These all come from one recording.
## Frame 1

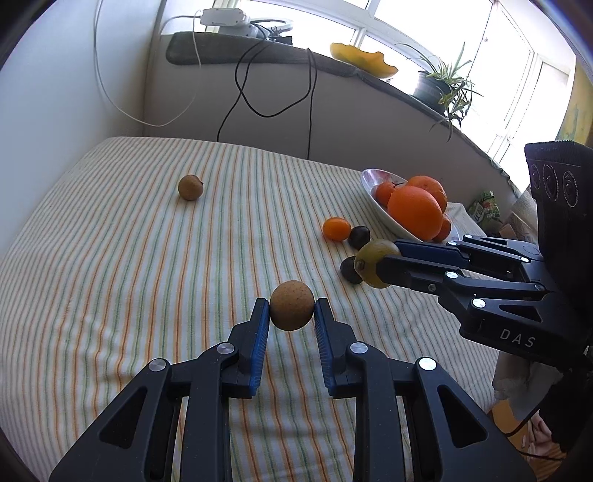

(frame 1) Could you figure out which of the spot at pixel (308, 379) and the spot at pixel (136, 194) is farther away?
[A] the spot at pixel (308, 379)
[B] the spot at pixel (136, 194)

B

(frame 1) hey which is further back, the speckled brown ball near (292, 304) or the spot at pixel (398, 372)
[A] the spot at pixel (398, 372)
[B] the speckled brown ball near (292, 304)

B

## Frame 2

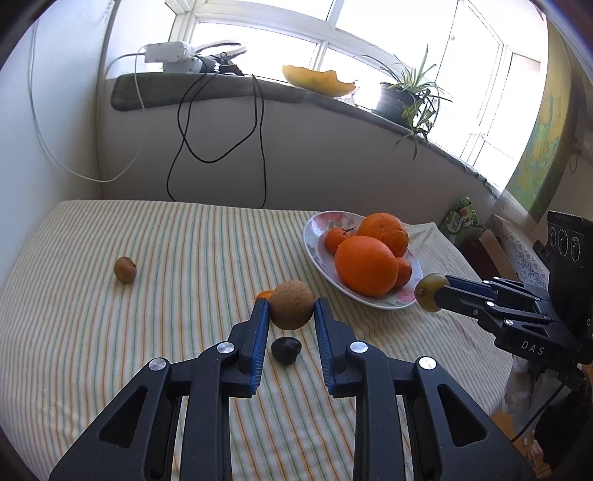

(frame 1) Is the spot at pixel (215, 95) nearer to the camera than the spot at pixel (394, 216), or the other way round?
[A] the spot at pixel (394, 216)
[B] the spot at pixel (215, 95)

A

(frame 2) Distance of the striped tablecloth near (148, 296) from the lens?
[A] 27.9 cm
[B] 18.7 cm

B

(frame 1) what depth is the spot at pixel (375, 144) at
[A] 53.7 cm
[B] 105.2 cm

A

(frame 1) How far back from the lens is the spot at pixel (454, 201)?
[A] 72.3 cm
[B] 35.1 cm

A

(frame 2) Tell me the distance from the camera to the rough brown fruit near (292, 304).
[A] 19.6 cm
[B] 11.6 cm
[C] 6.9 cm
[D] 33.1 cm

B

